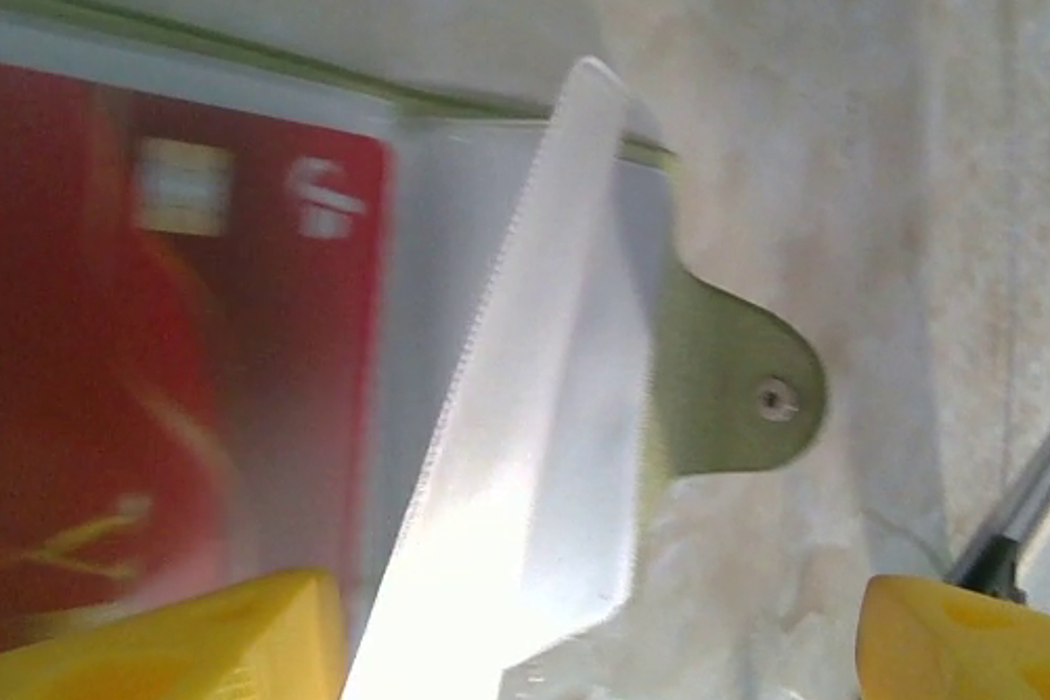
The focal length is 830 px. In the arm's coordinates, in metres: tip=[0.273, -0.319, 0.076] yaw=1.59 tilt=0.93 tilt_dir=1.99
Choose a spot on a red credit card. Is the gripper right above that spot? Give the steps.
Red credit card: at (158, 263)
Going straight down, the gripper lands at: (357, 513)
Offset right in the picture ~ -0.027 m
Offset up in the picture ~ 0.039 m
Picture right, in the arm's axes = (cos(yaw), sin(yaw)) = (cos(1.59), sin(1.59)) = (-0.019, 1.000)
Picture up, in the arm's axes = (-sin(yaw), cos(yaw)) = (-1.000, -0.019)
Move = offset right * picture right + offset up * picture up = -0.027 * (-0.019, 1.000) + 0.039 * (-1.000, -0.019) = (-0.038, -0.028) m
Target = tip + move = (0.273, -0.319) + (-0.038, -0.028) = (0.235, -0.347) m
Distance to move = sqrt((-0.038)**2 + (-0.028)**2) = 0.047 m
Lined up (within 0.02 m)? 0.047 >= 0.02, so no
